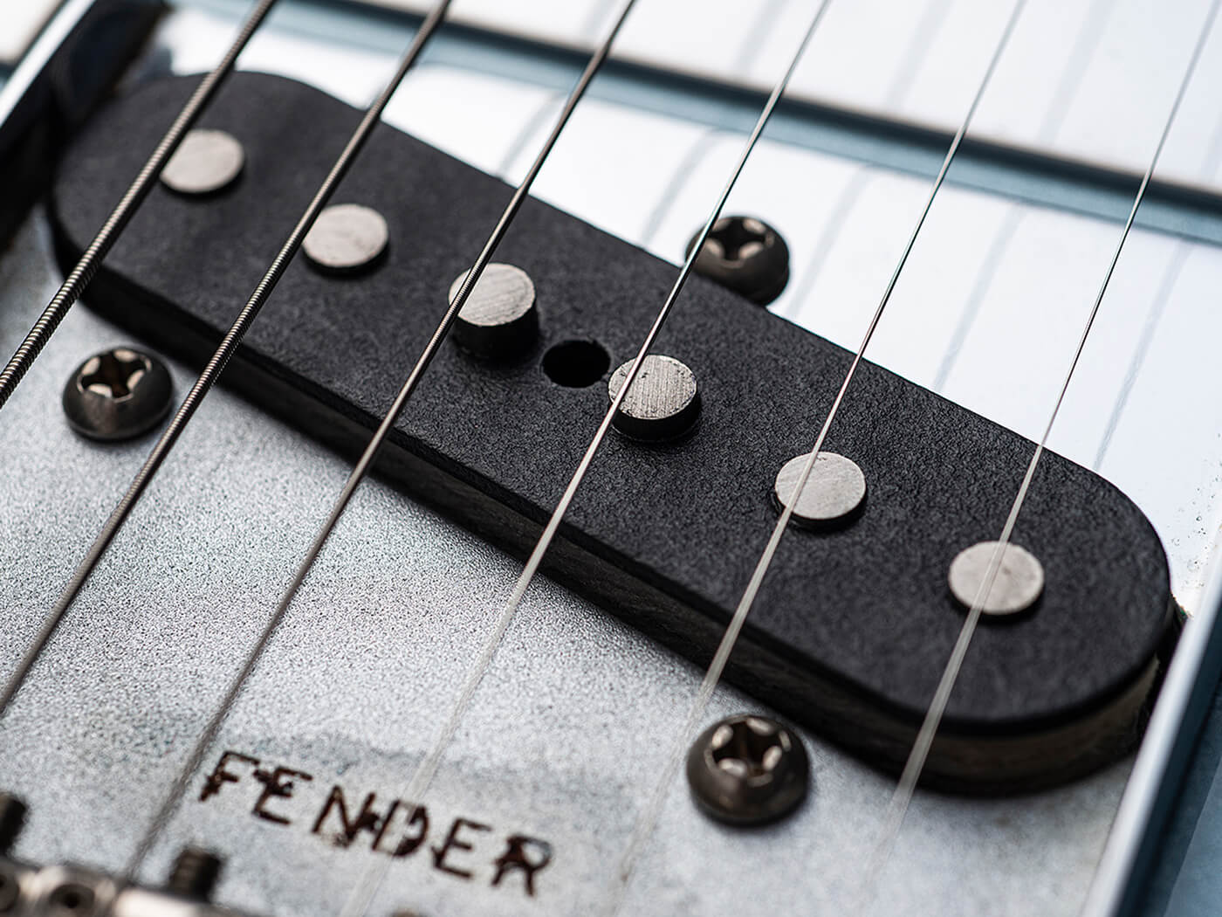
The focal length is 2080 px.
Measured along its longest side, the engraved lettering at (382, 824) is about 2 cm.
The true length of the black pickup cover, not its pixel size, is 7 cm.
Measured point to point, the engraved lettering at (382, 824) and the pickup mounting screw at (748, 770) are 2 cm apart.
